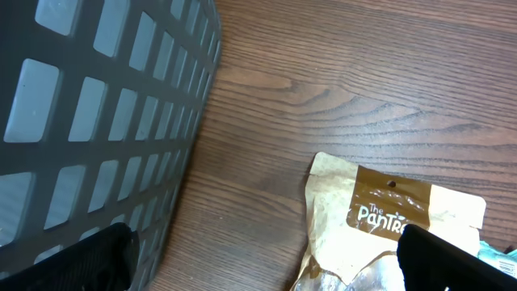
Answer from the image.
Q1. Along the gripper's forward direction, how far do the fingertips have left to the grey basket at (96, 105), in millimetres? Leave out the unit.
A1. 39

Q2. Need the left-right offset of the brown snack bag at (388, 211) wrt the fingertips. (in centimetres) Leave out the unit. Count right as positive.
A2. 11.7

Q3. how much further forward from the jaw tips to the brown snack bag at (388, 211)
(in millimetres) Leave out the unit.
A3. 116

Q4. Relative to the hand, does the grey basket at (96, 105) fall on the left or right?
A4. left

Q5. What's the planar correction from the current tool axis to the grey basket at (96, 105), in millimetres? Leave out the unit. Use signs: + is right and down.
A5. [-70, -38]

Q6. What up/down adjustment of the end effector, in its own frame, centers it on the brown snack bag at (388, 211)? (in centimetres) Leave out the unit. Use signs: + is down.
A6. 8.5

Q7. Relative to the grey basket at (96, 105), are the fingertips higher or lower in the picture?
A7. lower

